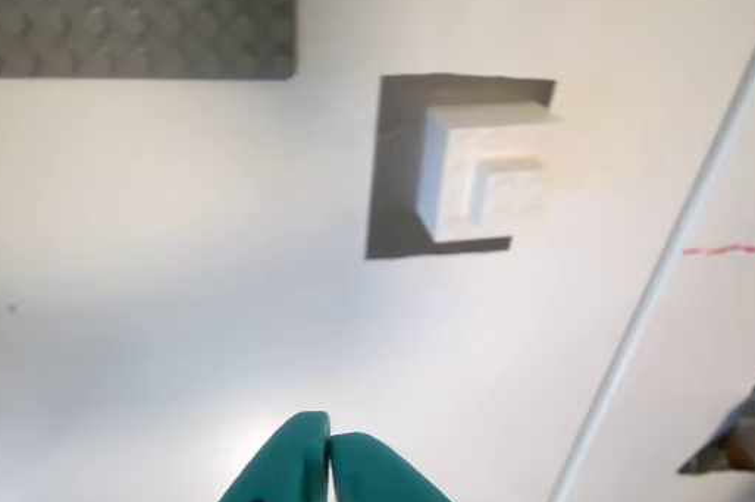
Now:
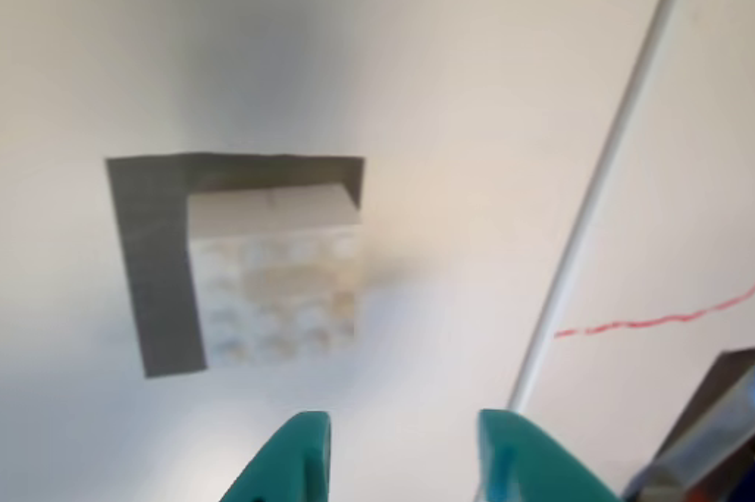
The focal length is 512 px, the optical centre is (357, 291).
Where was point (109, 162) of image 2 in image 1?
[382, 78]
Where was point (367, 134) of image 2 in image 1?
[560, 64]
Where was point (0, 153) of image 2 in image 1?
[318, 68]
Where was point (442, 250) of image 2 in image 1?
[601, 164]
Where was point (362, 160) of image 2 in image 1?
[554, 83]
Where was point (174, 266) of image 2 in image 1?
[404, 165]
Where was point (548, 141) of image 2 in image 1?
[698, 73]
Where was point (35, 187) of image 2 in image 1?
[333, 95]
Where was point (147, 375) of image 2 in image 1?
[366, 257]
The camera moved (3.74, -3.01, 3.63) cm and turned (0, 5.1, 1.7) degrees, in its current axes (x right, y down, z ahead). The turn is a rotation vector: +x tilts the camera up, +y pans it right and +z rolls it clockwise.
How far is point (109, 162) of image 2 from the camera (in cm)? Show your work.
In image 1: (382, 78)
Lens distortion: small
Without the rotation = (382, 78) rotated by (0, -5.1, -1.7) degrees = (330, 78)
Disparity in x = 330 - 109 = 221 px
Pixels from centre = 330 - 357 = -27 px
Depth = (focal length * move right - pixels from centre * move ahead) / disparity = (512 * 3.74 - (-27) * 3.63) / 221 = (1914.88 - (-98.01)) / 221 = 2012.89 / 221 = 9.1 cm
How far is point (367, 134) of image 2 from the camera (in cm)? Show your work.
In image 1: (560, 64)
Lens distortion: small
Without the rotation = (560, 64) rotated by (0, -5.1, -1.7) degrees = (502, 66)
Disparity in x = 502 - 367 = 135 px
Pixels from centre = 502 - 357 = 145 px
Depth = (focal length * move right - pixels from centre * move ahead) / disparity = (512 * 3.74 - 145 * 3.63) / 135 = (1914.88 - 526.35) / 135 = 1388.53 / 135 = 10.3 cm
